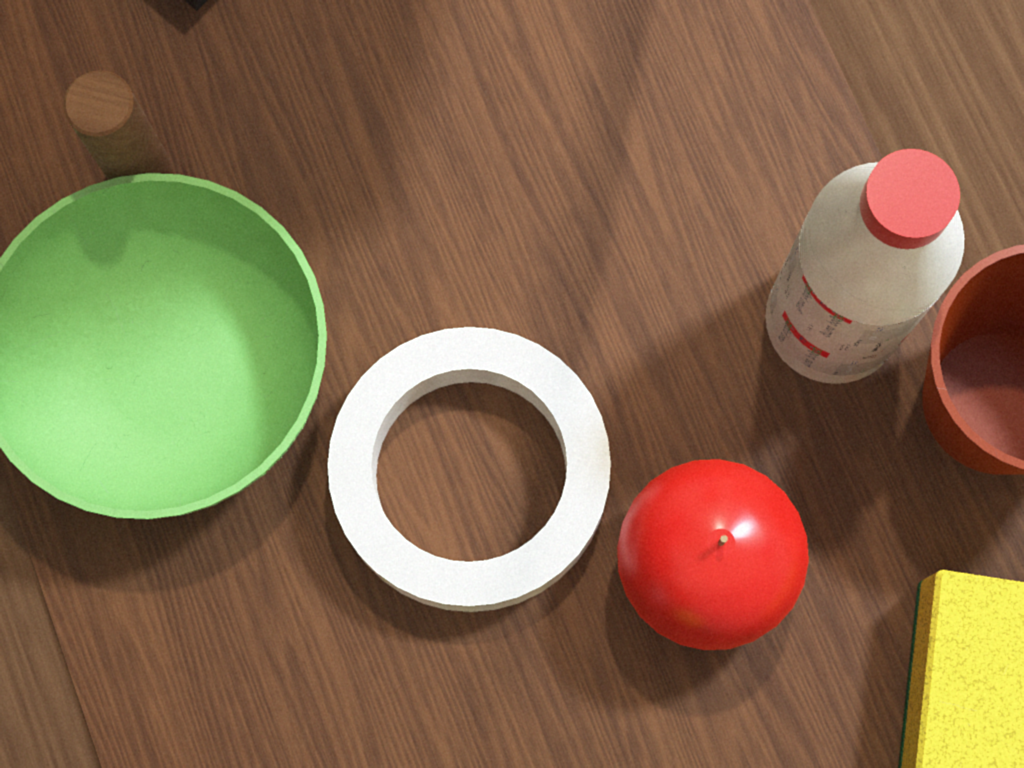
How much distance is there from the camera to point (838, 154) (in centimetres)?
75.6

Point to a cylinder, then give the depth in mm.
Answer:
[114,126], 676 mm

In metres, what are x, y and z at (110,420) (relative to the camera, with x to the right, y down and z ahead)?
(-0.161, 0.015, 0.729)

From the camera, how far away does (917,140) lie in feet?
2.492

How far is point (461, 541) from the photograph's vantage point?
0.722m

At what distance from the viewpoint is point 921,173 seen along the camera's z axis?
0.588 meters

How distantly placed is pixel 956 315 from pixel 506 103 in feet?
0.677

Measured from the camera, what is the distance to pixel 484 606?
0.700 meters

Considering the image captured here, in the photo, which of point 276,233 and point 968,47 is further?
point 968,47

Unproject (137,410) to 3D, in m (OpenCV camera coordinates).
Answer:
(-0.150, 0.011, 0.731)

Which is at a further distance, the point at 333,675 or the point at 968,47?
the point at 968,47

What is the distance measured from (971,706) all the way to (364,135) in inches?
13.10

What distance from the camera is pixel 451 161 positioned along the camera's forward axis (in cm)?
75.7

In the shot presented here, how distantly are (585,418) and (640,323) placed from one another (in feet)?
0.183

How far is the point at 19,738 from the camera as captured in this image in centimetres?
70.9

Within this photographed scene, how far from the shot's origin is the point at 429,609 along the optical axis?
0.716m

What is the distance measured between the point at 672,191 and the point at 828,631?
190 mm

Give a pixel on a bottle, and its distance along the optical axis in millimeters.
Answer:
(866, 266), 612 millimeters
